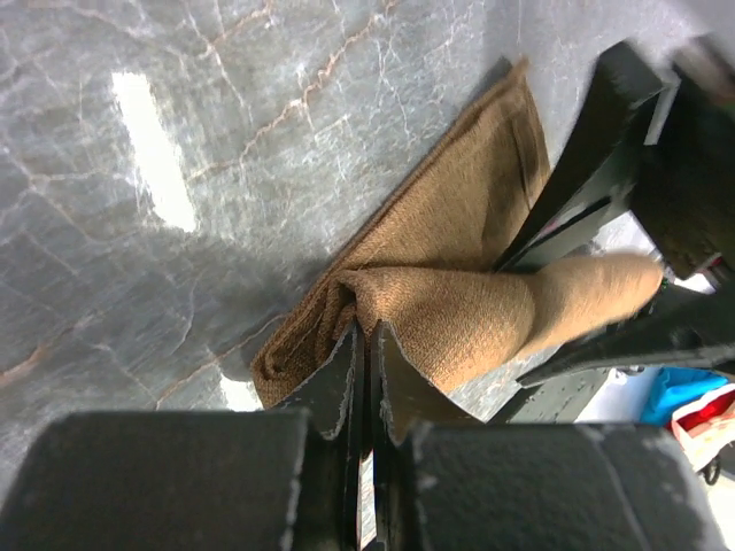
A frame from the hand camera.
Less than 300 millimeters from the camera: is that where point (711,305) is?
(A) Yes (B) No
(A)

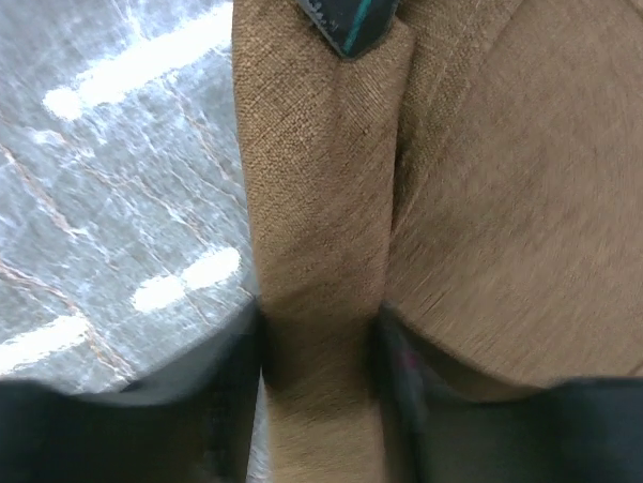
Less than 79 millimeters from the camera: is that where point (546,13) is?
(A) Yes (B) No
(B)

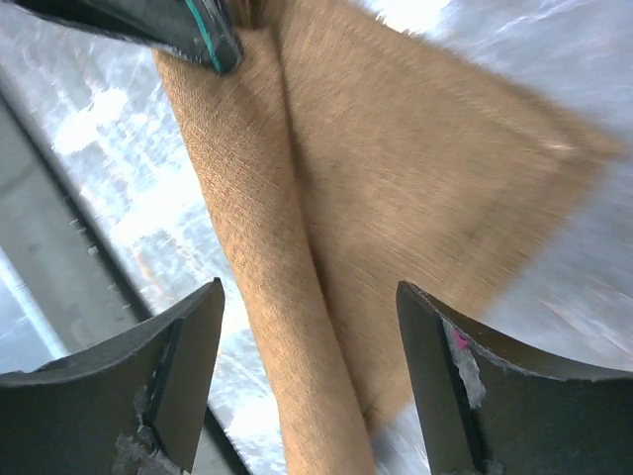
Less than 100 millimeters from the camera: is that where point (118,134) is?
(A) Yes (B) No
(B)

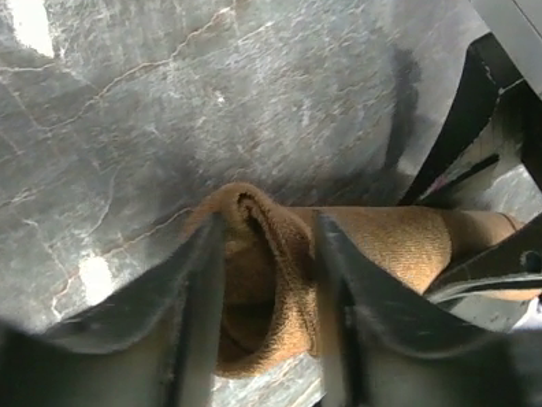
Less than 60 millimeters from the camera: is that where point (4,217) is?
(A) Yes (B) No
(B)

